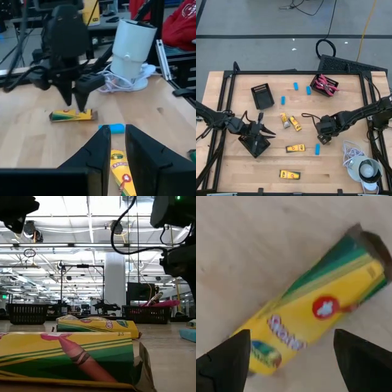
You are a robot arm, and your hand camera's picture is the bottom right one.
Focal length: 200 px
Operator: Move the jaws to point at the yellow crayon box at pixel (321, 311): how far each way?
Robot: right by 17mm, up by 12mm
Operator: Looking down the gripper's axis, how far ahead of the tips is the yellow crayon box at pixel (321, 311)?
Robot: 8mm
